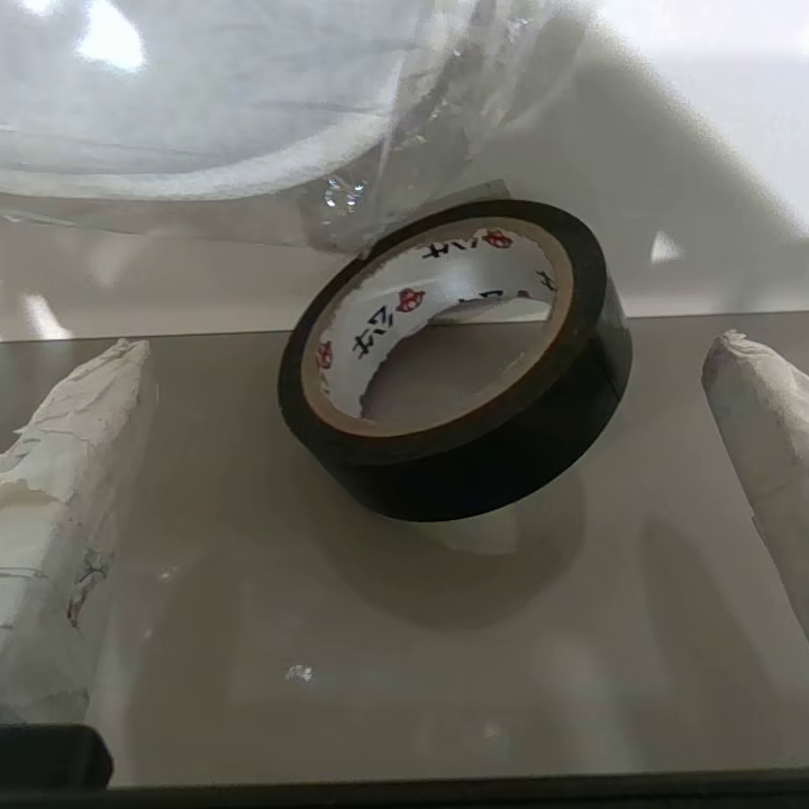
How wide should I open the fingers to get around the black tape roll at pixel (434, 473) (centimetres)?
The physical width of the black tape roll at pixel (434, 473) comes out to 6.5 centimeters.
